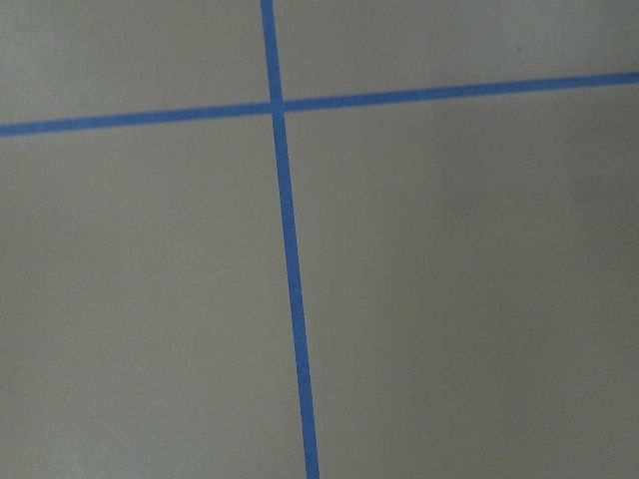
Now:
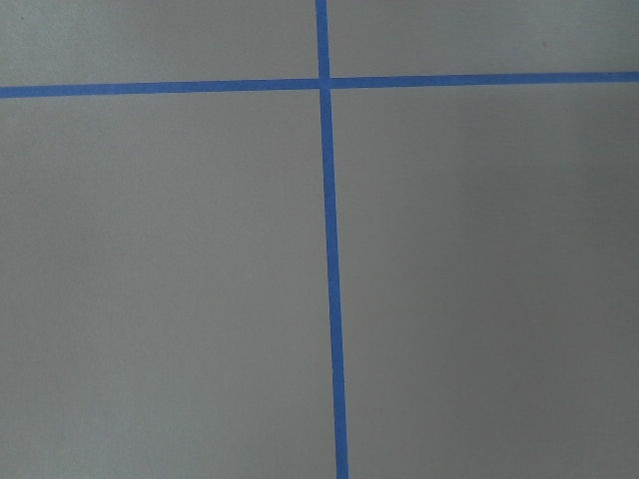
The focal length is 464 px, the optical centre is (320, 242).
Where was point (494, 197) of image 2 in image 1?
[472, 222]
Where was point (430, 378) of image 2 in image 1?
[412, 428]
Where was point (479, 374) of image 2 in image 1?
[466, 421]
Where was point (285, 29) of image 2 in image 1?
[230, 49]
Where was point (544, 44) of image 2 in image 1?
[519, 49]
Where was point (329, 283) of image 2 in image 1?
[294, 330]
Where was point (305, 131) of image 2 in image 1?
[258, 161]
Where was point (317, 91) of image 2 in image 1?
[269, 115]
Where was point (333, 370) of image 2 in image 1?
[304, 426]
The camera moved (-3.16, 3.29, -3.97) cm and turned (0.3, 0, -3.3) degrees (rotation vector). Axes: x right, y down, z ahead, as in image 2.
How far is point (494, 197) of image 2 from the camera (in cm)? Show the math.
Same point in image 1: (472, 222)
Lens distortion: small
With the camera's turn undone = (472, 222) rotated by (-0.3, 0, 3.3) degrees = (473, 233)
Shift in y = 233 - 197 = 36 px
Pixels from centre = 233 - 242 = -9 px
Depth = (focal length * move down - pixels from centre * move ahead) / shift = (464 * 3.29 - (-9) * (-3.97)) / 36 = (1526.56 - 35.73) / 36 = 1490.83 / 36 = 41.4 cm
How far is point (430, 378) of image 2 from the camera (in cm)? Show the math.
Same point in image 1: (412, 428)
Lens distortion: small
With the camera's turn undone = (412, 428) rotated by (-0.3, 0, 3.3) degrees = (401, 436)
Shift in y = 436 - 378 = 58 px
Pixels from centre = 436 - 242 = 194 px
Depth = (focal length * move down - pixels from centre * move ahead) / shift = (464 * 3.29 - 194 * (-3.97)) / 58 = (1526.56 - (-770.18)) / 58 = 2296.74 / 58 = 39.6 cm
